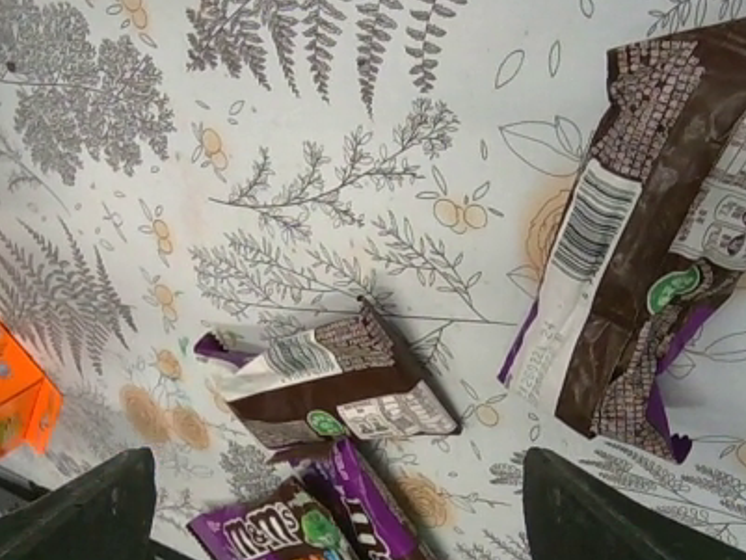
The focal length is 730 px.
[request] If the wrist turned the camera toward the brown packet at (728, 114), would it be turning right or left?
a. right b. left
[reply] a.
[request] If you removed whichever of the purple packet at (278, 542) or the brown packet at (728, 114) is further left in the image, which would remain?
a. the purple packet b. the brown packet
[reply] b.
